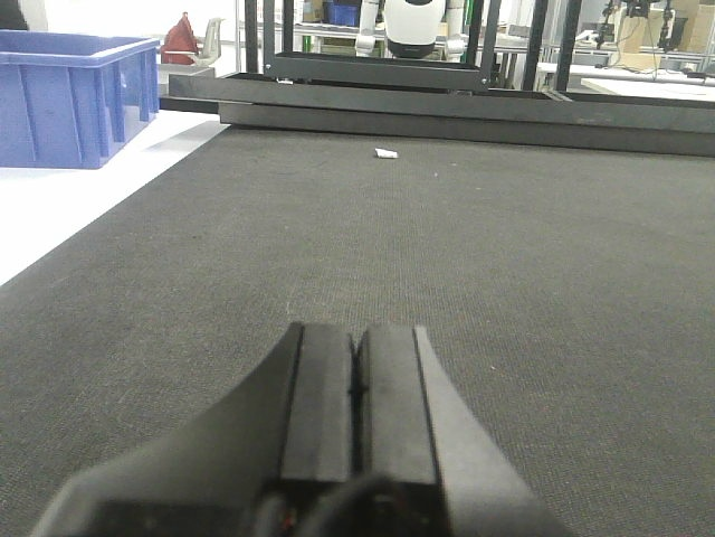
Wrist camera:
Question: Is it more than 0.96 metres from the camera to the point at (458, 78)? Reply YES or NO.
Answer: YES

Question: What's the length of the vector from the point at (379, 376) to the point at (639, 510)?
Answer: That's roughly 0.236 metres.

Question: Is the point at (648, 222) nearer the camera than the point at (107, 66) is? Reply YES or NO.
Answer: YES

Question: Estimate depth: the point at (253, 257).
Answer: It's roughly 0.499 metres from the lens.

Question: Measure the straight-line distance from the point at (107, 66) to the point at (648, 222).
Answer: My estimate is 0.788 metres.

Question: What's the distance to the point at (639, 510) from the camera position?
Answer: Maybe 0.261 metres.

